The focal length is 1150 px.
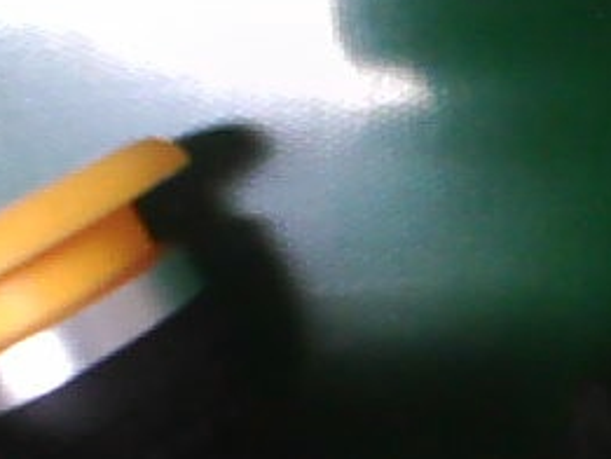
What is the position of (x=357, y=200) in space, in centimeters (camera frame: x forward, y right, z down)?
(13.6, 0.6, -0.3)

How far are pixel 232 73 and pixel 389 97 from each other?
0.019 metres

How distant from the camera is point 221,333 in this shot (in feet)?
0.405

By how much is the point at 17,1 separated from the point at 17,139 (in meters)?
0.017

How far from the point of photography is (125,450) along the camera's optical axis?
0.379 feet

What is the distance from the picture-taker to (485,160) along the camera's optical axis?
133 mm

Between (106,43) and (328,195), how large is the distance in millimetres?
33

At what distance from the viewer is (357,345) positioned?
0.139 meters

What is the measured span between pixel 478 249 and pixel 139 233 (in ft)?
0.131

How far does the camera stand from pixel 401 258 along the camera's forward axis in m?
0.137

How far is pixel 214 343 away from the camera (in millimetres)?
122

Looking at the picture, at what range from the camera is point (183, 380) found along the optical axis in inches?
4.63

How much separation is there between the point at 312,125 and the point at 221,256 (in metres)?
0.020

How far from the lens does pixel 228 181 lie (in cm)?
13.9

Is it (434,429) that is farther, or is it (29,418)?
(434,429)

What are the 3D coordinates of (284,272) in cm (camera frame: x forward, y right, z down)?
(13.9, -0.3, 0.5)

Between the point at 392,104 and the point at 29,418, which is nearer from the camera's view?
the point at 29,418

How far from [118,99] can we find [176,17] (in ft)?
0.041

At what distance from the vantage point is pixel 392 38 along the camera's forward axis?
0.133 m

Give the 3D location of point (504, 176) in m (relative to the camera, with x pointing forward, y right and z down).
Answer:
(0.133, 0.023, -0.006)
